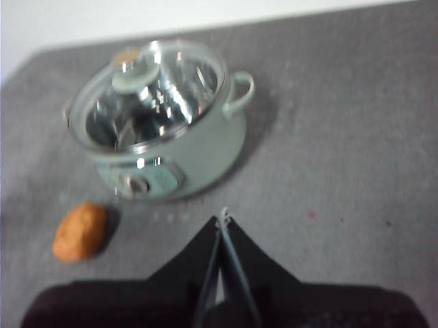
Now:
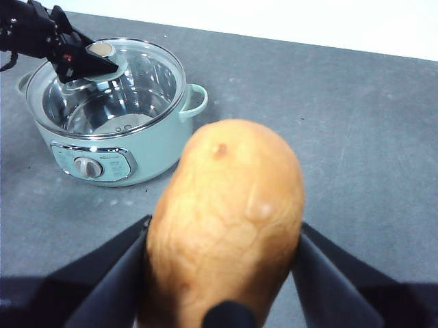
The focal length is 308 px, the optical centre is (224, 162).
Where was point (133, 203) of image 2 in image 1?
[190, 217]
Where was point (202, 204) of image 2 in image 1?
moved
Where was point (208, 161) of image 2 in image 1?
moved
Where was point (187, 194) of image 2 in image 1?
moved
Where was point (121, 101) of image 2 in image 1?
[168, 110]
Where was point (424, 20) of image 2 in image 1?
out of view
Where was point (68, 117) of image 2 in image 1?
[118, 137]
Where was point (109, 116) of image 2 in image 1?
[159, 129]
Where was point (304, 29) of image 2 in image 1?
out of view
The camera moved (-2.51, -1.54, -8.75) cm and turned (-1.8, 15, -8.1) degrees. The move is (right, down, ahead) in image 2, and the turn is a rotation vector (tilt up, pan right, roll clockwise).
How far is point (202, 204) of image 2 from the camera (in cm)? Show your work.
Match in image 1: it moved, so can't triangulate
Depth ≈ 8.7 cm
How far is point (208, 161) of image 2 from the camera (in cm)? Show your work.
Match in image 1: it moved, so can't triangulate
Depth ≈ 9.3 cm
